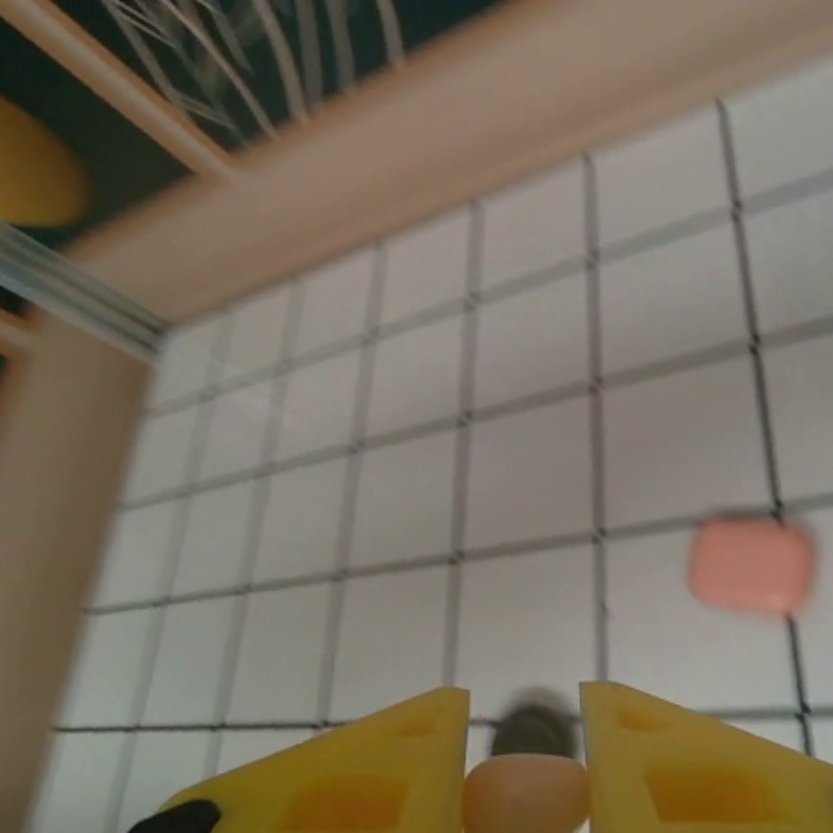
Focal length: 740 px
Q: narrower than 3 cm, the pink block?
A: Nope
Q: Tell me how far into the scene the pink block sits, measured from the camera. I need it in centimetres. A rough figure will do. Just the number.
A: 35
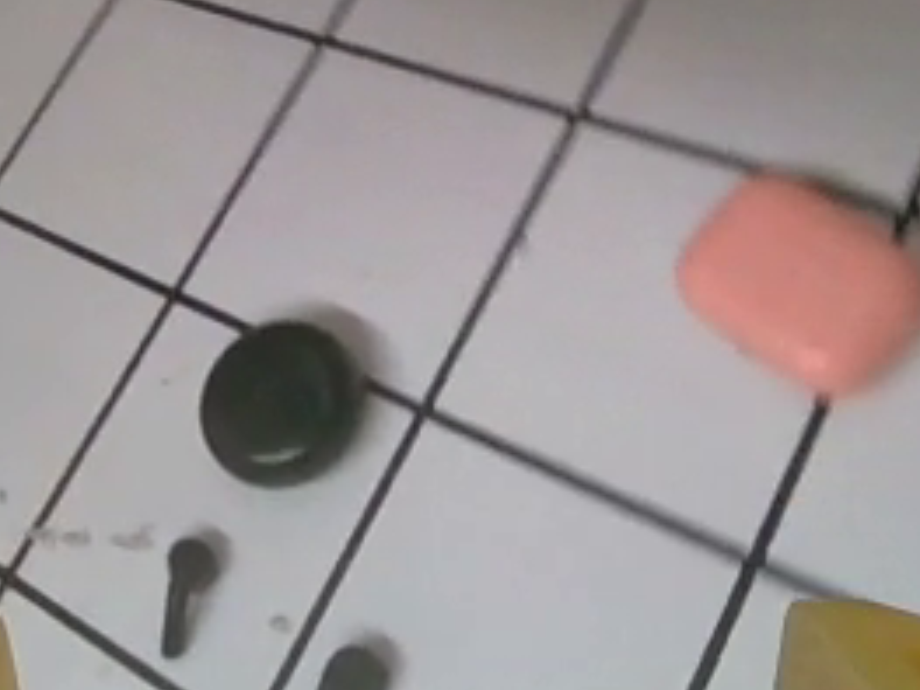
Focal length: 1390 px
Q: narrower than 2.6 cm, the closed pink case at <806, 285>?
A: Nope
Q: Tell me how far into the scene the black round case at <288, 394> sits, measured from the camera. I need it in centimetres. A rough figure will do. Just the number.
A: 39
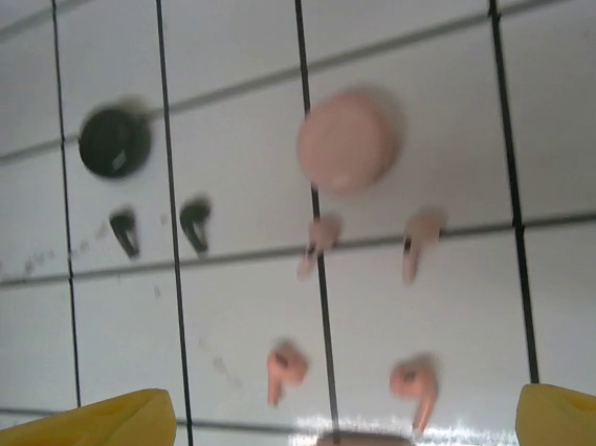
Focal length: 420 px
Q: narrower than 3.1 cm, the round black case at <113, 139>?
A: Nope
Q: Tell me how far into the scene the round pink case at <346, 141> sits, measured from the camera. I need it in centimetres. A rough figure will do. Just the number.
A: 20
